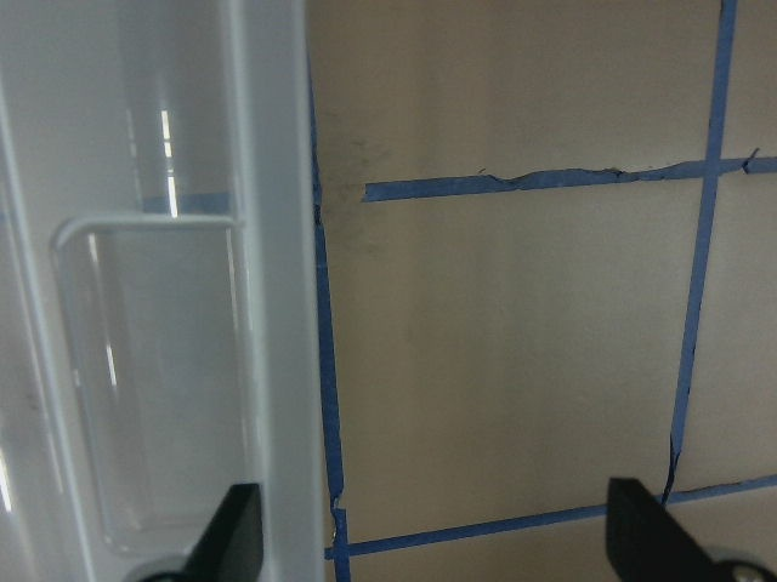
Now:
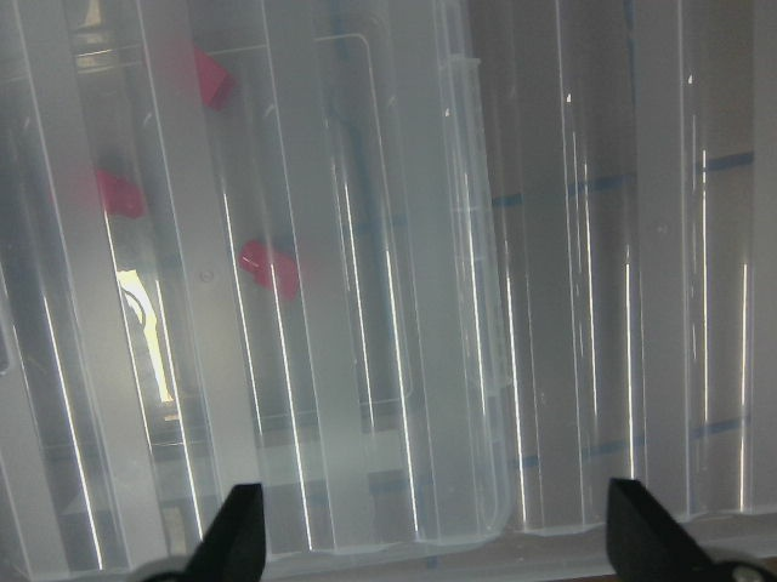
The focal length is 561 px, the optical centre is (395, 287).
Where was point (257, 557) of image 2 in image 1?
on the gripper
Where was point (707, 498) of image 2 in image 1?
out of view
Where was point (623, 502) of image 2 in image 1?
on the gripper
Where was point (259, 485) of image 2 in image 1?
on the gripper
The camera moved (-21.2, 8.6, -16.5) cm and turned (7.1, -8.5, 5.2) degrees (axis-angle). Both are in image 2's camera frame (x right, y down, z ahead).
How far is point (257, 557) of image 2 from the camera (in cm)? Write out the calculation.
Same point in image 1: it moves with the camera, so can't triangulate
Depth by eye ≈ 14.0 cm
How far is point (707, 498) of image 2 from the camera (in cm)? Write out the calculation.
Same point in image 1: out of view, so can't triangulate
Depth by eye ≈ 53.1 cm
